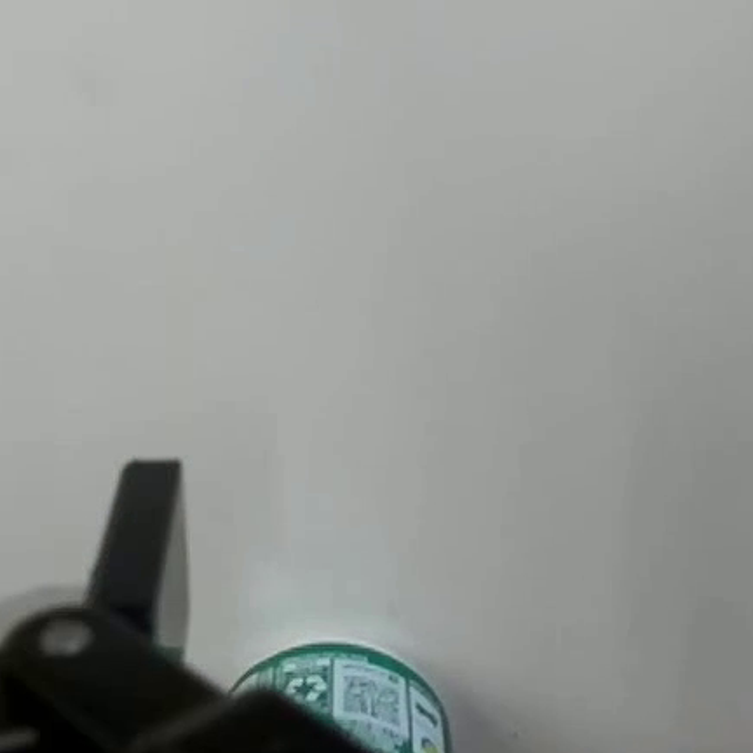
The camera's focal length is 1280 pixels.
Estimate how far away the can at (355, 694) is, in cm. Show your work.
Actual span ≈ 4.4 cm
Edge pixels: (275, 654), (450, 742)
Span in the image = sqrt((450 - 275)^2 + (742 - 654)^2) = 196 px
Depth = focal length * actual span / span in the image = 1280 * 4.4 / 196 = 28.7 cm
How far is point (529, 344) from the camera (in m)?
0.271
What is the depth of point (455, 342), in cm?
27.2
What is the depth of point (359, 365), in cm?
27.5
